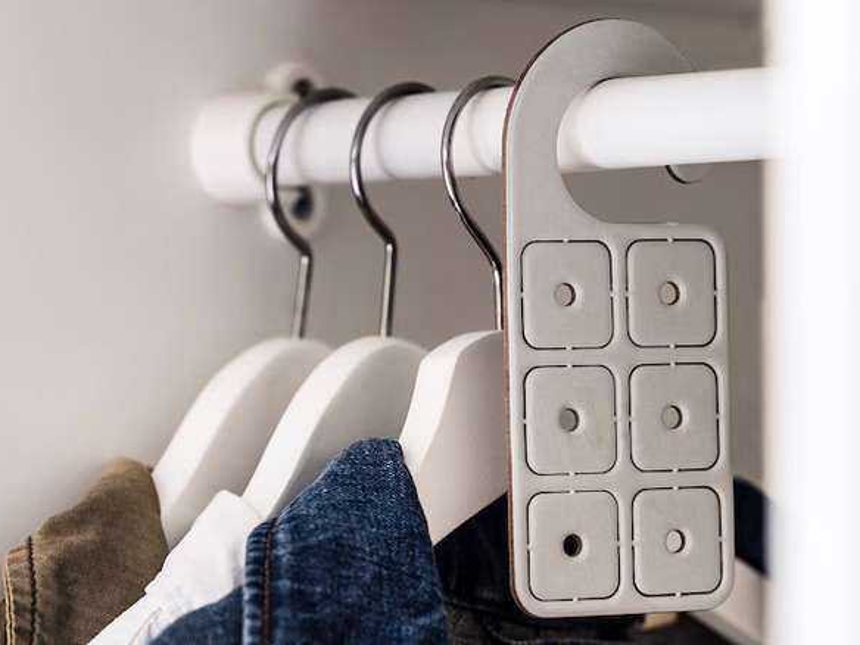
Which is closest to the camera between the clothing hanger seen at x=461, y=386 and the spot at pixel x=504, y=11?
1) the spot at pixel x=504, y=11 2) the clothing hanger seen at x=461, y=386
2) the clothing hanger seen at x=461, y=386
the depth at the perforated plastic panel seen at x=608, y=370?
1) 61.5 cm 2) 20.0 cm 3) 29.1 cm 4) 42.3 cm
1) 61.5 cm
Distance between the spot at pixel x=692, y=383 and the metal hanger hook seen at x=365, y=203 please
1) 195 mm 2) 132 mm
2) 132 mm
